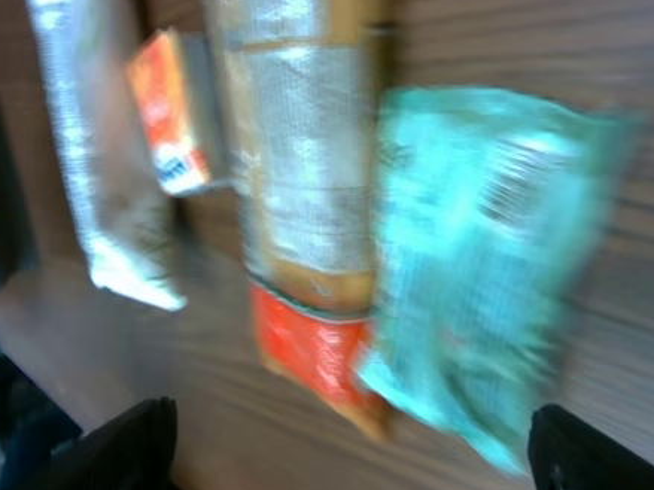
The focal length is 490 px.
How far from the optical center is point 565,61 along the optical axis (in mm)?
142

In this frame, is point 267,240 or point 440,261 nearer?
point 440,261

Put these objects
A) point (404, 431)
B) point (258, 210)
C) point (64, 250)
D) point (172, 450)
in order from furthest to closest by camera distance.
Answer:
1. point (64, 250)
2. point (404, 431)
3. point (258, 210)
4. point (172, 450)

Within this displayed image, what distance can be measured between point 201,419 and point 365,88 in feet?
1.004

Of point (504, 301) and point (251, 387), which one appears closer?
point (504, 301)

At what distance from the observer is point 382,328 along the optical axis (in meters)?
0.178

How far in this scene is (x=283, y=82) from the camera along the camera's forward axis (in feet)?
0.558

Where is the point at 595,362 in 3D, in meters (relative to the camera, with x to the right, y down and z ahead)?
(0.093, 0.041, 0.161)

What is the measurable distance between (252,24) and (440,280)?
110 mm

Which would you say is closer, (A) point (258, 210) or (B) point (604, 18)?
(B) point (604, 18)

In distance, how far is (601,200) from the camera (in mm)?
146

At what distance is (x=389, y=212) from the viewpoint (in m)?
0.170

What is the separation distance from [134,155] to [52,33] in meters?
0.071

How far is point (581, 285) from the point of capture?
15.7cm

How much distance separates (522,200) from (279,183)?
89 millimetres

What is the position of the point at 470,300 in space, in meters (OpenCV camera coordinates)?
(0.047, 0.018, 0.158)

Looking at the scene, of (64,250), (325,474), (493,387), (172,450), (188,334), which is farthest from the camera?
(64,250)

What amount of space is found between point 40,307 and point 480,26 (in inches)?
23.76

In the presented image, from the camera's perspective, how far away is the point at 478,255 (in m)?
0.152

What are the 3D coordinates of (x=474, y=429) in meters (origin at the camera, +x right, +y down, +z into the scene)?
(0.051, 0.064, 0.163)

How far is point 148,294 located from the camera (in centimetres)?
29.8

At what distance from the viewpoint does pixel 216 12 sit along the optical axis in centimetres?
18.5

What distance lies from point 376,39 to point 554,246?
91 mm
